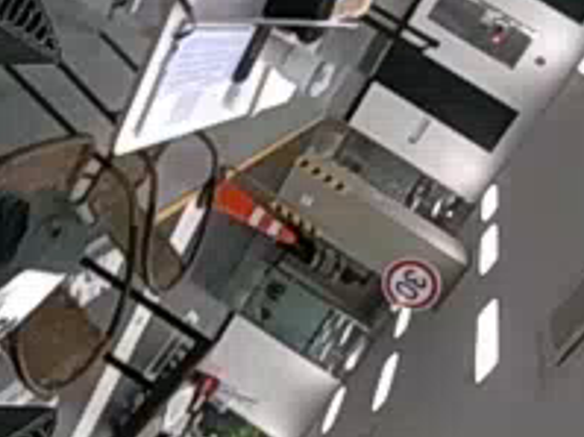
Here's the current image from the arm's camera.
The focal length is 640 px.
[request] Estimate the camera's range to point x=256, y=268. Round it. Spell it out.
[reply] Thirty-two feet
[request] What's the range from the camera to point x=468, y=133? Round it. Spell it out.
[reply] Twenty-eight feet
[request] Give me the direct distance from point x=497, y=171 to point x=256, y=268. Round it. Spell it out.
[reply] Twelve feet
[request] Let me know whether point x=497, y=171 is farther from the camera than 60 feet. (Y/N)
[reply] N
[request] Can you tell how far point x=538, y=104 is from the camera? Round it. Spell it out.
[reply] Twenty-seven feet
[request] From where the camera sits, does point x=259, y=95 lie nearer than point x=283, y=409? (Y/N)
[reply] Y
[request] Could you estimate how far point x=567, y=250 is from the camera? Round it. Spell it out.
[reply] Sixteen feet
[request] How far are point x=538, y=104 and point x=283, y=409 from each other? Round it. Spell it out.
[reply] Twenty feet
